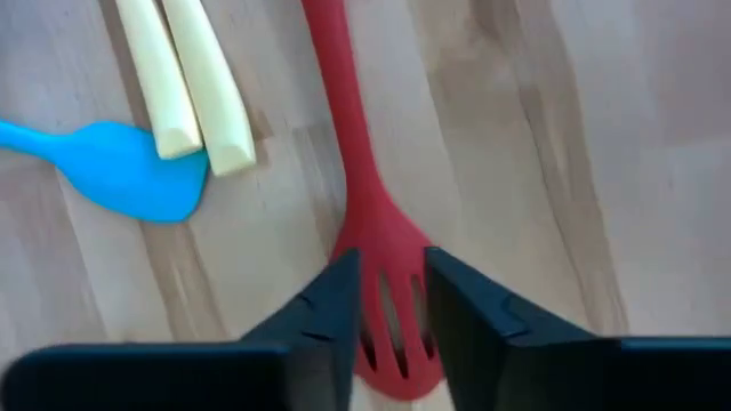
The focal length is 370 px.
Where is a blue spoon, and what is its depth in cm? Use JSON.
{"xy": [143, 186], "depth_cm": 16.2}
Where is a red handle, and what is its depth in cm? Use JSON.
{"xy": [331, 51], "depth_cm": 15.6}
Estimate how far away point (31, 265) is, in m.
0.17
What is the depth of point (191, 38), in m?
0.15
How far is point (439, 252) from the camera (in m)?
0.10
